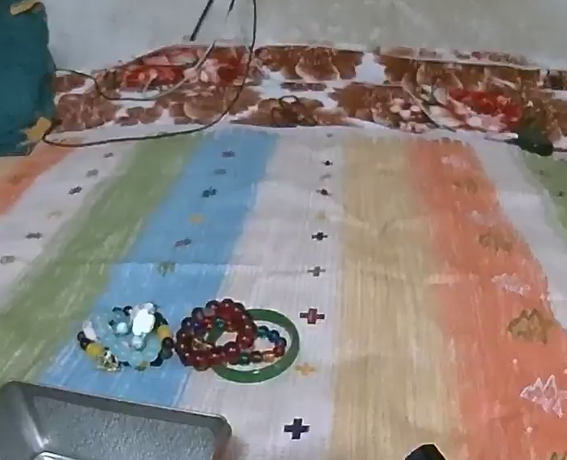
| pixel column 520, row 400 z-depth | 321 millimeters |
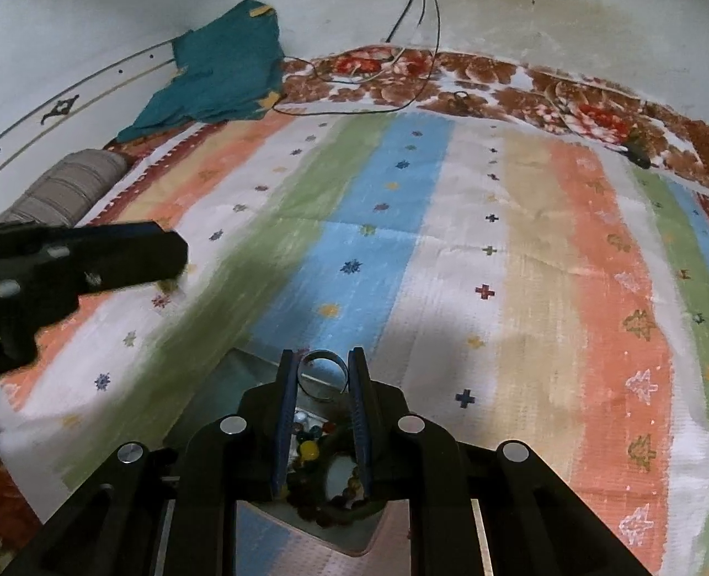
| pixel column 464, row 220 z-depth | 392 millimeters |
